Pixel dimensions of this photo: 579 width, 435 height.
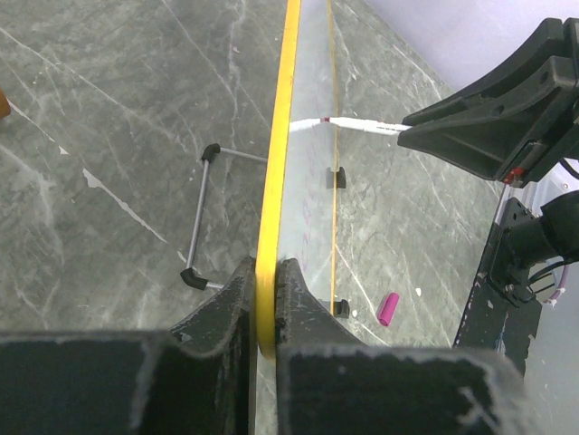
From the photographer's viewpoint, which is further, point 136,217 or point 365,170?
point 365,170

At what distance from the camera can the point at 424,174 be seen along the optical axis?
1.924 feet

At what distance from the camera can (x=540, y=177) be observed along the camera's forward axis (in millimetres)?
280

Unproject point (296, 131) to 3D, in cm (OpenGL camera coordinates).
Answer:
(0.3, 3.6, -16.5)

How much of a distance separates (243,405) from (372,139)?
52.9 cm

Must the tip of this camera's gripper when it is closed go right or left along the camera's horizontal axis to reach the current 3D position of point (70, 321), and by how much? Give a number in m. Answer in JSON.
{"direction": "left", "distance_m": 0.163}

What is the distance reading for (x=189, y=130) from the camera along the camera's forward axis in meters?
0.42

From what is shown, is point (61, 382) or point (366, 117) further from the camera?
point (366, 117)

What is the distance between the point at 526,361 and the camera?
0.52 meters

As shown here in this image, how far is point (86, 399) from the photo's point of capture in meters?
0.03

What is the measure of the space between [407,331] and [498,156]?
0.800ft

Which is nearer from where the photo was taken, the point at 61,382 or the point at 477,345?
the point at 61,382

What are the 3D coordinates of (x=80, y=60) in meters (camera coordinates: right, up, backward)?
(-0.212, 0.159, -0.392)

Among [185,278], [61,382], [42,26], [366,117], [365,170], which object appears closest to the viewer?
[61,382]

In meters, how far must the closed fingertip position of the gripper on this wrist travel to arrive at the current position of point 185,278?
0.22

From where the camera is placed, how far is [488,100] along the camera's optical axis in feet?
0.93

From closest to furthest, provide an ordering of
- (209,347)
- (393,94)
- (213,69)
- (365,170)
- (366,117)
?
(209,347) < (213,69) < (365,170) < (366,117) < (393,94)

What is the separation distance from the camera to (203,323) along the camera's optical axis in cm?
8.5

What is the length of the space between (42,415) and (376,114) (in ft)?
1.98

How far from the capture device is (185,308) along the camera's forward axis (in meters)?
0.34

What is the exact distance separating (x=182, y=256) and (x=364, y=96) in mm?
384

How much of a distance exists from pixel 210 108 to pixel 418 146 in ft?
0.80

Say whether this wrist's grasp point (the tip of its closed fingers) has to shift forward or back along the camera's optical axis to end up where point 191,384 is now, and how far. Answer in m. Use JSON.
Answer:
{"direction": "back", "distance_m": 0.105}

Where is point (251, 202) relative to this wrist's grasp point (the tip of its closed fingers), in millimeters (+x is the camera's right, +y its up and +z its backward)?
(-34, 34, -270)

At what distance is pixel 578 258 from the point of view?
0.51 meters

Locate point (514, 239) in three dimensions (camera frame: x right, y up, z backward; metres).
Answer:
(0.337, -0.033, -0.582)

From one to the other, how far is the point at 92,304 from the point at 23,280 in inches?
2.08
